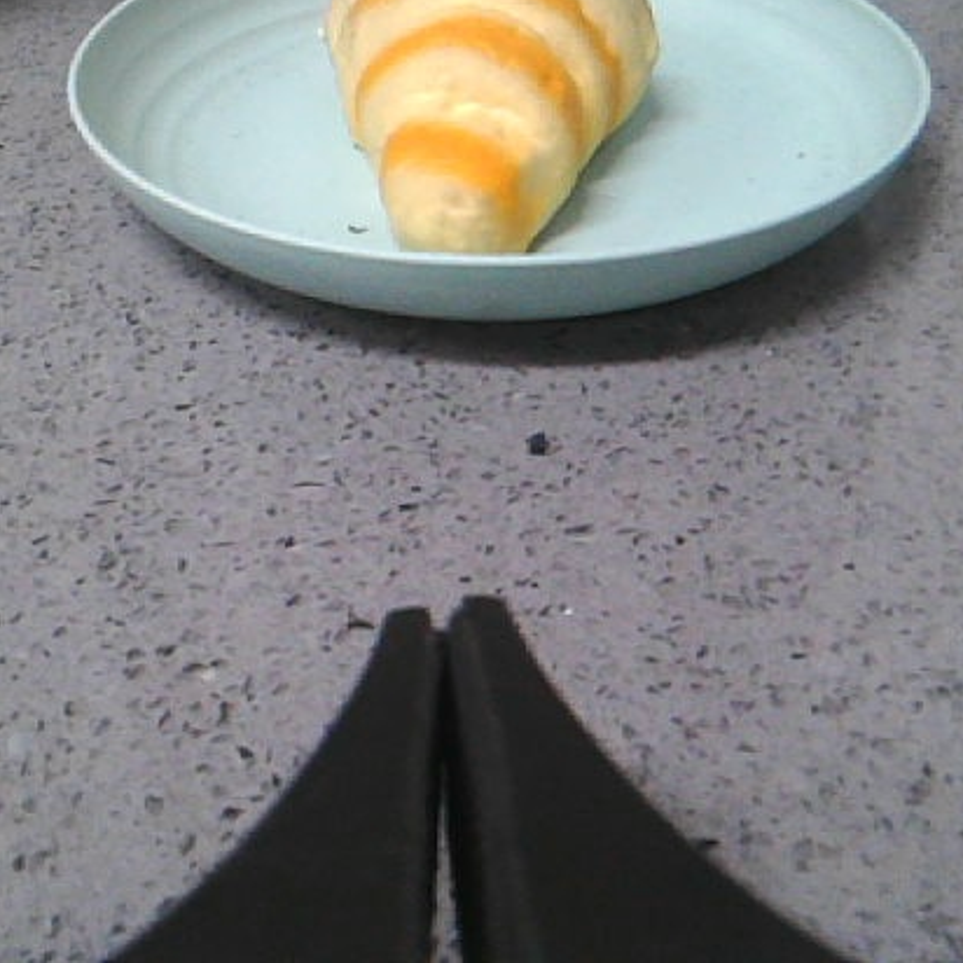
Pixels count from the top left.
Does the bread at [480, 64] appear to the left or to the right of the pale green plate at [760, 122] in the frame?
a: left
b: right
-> a
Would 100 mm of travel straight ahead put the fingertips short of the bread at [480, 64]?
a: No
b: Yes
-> b
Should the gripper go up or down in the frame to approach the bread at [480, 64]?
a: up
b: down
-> a
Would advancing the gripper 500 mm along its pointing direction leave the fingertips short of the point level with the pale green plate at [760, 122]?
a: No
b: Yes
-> a
